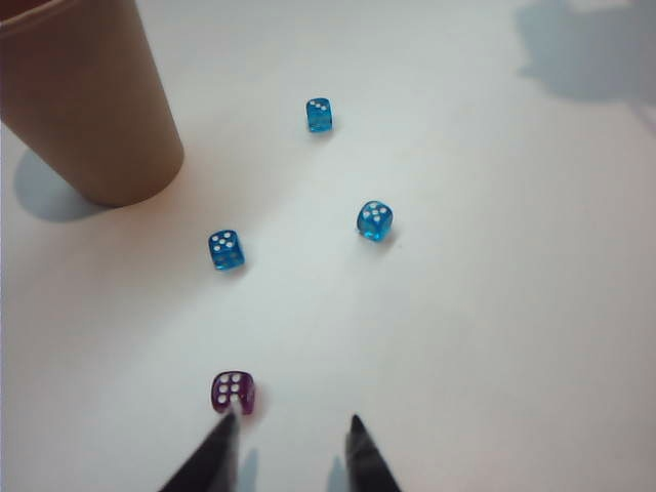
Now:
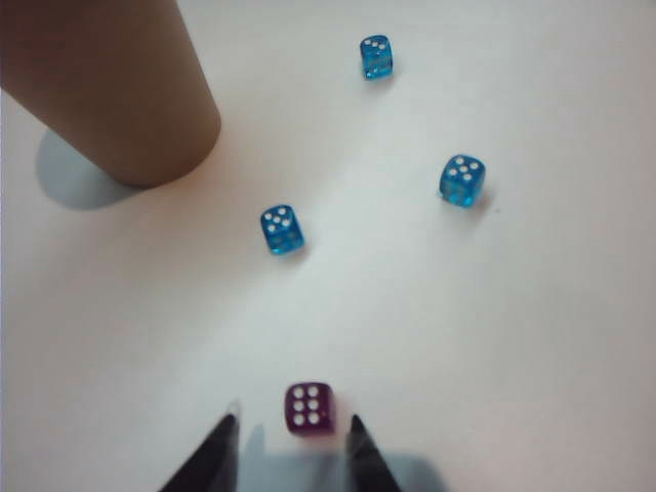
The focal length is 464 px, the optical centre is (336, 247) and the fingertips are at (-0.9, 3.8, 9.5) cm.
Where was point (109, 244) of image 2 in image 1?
[76, 253]
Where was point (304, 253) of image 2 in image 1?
[244, 270]
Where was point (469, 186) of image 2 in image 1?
[378, 225]
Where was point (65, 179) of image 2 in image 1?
[40, 195]
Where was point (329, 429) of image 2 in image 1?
[246, 409]
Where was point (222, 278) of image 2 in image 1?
[173, 287]
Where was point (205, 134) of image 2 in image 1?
[169, 166]
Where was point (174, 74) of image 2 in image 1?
[146, 118]
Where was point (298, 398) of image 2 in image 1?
[224, 383]
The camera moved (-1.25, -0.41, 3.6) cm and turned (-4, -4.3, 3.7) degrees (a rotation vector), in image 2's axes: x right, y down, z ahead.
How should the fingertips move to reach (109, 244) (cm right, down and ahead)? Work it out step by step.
In image 1: (76, 253)
Lens distortion: small, but the point shifts too little to triangulate reliably
Estimated depth ≈ 17.5 cm
Right of the camera = (x - centre x) · depth / focal length = (109 - 336) · 17.5 / 464 = -8.6 cm
Down from the camera = (y - centre y) · depth / focal length = (244 - 247) · 17.5 / 464 = -0.1 cm
From the fingertips = (right, down, depth) - fingertips = (-8.6, -0.1, 17.5) - (-0.9, 3.8, 9.5) = (-7.7, -3.9, 8.0) cm
Between the fingers? no
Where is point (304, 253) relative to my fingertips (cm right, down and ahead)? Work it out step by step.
In image 1: (244, 270)
Lens distortion: small
With the camera's turn undone = (244, 270) rotated by (4, 4.3, -3.7) degrees = (280, 242)
Parallax in x = 280 - 304 = -24 px
Pixels from centre = 280 - 336 = -56 px
Depth = (focal length · move right - pixels from centre · move ahead) / parallax = (464 · (-1.25) - (-56) · 3.6) / (-24) = (-580 - (-201.6)) / (-24) = -378.4 / (-24) = 15.8 cm
Right of the camera = (x - centre x) · depth / focal length = (304 - 336) · 15.8 / 464 = -1.1 cm
Down from the camera = (y - centre y) · depth / focal length = (253 - 247) · 15.8 / 464 = 0.2 cm
From the fingertips = (right, down, depth) - fingertips = (-1.1, 0.2, 15.8) - (-0.9, 3.8, 9.5) = (-0.2, -3.6, 6.3) cm
Between the fingers? no
